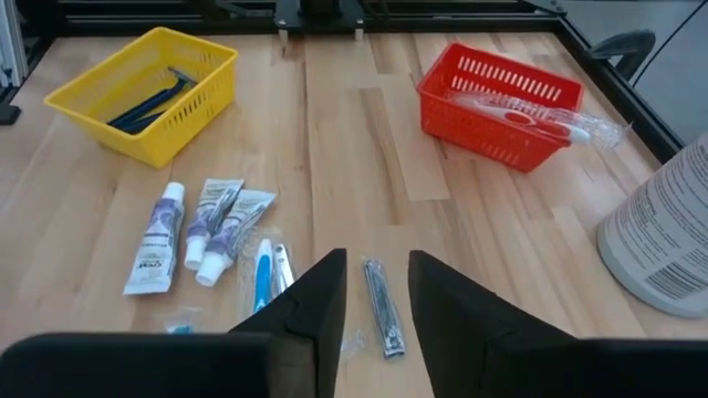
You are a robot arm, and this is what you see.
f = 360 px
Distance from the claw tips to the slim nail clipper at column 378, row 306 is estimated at 18.3 centimeters.
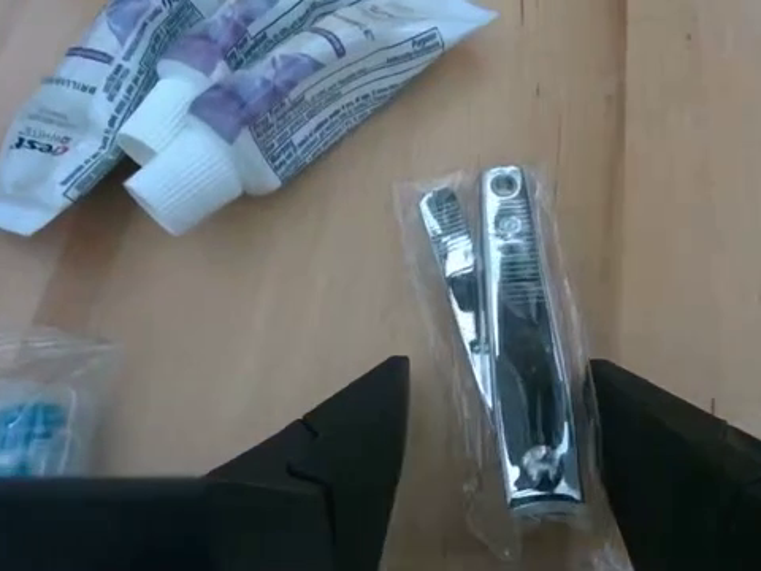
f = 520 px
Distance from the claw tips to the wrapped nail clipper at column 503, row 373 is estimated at 0.4 centimeters.
